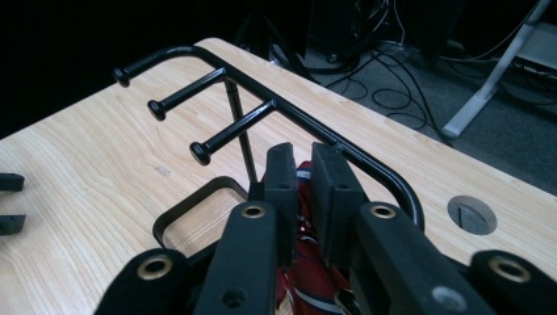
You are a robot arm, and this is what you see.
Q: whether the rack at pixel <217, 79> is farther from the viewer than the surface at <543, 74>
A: No.
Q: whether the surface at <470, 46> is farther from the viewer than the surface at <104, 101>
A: Yes.
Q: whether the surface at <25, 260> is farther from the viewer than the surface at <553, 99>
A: No.
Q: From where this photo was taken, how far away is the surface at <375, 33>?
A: It's 5.4 feet away.
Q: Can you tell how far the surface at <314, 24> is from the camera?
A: Looks like 5.3 feet.
